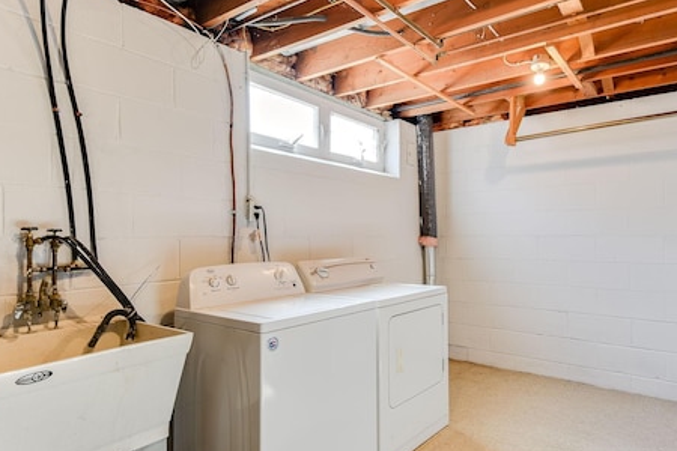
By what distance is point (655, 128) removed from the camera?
278 cm

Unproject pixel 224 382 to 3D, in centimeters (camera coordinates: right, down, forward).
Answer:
(-41, 59, 169)

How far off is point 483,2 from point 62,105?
6.03 feet

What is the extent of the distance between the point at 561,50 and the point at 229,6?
1884 millimetres

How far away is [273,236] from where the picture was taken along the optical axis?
8.34ft

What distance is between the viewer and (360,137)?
138 inches

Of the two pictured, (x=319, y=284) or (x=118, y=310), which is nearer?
(x=118, y=310)

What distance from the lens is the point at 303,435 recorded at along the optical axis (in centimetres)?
167

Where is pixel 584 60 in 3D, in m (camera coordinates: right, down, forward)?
(1.46, -0.98, 2.49)

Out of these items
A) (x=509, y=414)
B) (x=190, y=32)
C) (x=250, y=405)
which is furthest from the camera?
(x=509, y=414)

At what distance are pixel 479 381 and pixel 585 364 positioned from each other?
0.80 metres

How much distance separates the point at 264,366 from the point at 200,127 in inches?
48.6

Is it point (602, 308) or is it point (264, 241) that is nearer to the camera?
point (264, 241)

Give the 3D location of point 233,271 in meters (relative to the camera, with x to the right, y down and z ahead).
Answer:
(-0.47, 0.21, 2.10)

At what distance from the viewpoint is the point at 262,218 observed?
2.49 meters

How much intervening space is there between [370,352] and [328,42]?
1.80 metres

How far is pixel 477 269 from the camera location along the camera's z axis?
12.0ft

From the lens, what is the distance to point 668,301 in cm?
272

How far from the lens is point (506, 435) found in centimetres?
236

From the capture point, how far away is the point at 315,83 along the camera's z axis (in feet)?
9.97

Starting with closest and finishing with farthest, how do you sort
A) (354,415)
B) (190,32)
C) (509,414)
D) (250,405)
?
(250,405) < (354,415) < (190,32) < (509,414)

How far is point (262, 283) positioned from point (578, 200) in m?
2.40
